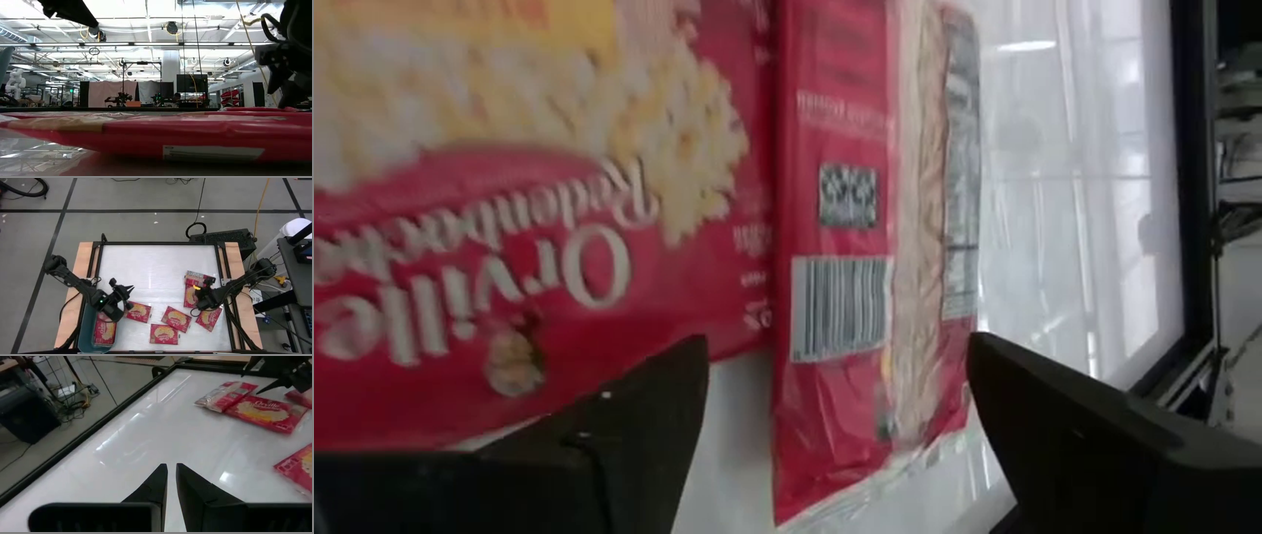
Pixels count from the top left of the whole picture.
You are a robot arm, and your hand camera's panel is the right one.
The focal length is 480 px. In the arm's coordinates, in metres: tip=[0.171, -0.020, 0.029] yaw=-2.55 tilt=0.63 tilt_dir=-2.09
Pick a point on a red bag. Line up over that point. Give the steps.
Red bag: at (536, 222)
Going straight down, the gripper lands at: (820, 344)
Error right in the image ~ -0.058 m
Error up in the image ~ 0.028 m
Image right, in the arm's axes = (cos(yaw), sin(yaw)) = (cos(-2.55), sin(-2.55)) = (-0.830, -0.558)
Image up, in the arm's axes = (-sin(yaw), cos(yaw)) = (0.558, -0.830)
Move = error right * image right + error up * image up = -0.058 * (-0.830, -0.558) + 0.028 * (0.558, -0.830) = (0.064, 0.009) m
New position = tip + move = (0.171, -0.020) + (0.064, 0.009) = (0.235, -0.011) m
Distance to move = sqrt(0.064**2 + 0.009**2) = 0.065 m
Lined up before moving (within 0.02 m)? 0.065 >= 0.02, so no
